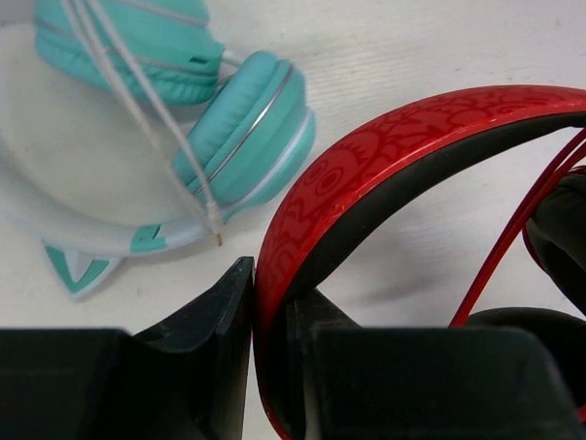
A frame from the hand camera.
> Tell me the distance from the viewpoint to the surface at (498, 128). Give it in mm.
about 93 millimetres
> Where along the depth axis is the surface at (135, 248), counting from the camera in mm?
about 226 millimetres
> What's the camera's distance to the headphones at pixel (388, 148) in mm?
about 96 millimetres
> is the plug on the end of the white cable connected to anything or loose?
The plug is loose and not connected to anything.
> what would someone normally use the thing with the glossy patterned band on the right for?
It's normally worn on the head to listen to audio.
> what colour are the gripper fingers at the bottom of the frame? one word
Black
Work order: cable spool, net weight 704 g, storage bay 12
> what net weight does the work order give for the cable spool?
The work order gives a net weight of 704 g.
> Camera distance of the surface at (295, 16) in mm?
about 240 millimetres
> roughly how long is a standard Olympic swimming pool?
50 metres
